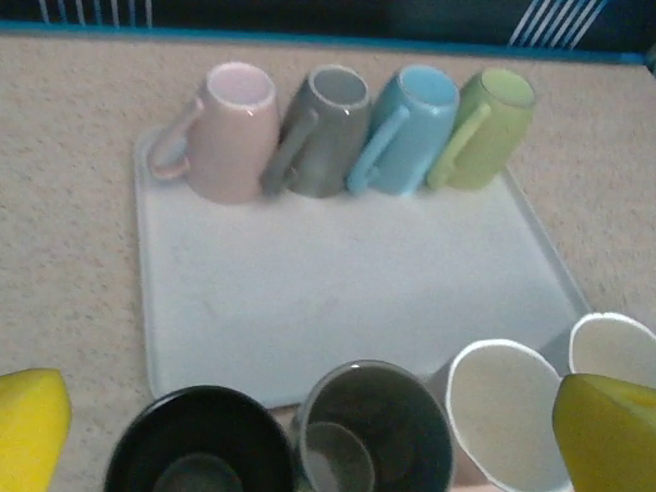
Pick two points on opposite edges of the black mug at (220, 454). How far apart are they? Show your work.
True span ≈ 8.3 cm
Opposite edges: (112, 454), (290, 454)
Span in pixels = 290 - 112 = 178 px
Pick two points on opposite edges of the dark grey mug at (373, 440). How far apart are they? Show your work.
True span ≈ 7.9 cm
Opposite edges: (295, 440), (451, 440)
Span in pixels = 451 - 295 = 156 px
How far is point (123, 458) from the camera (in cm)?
23.1
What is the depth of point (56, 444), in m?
0.091
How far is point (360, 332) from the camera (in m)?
0.391
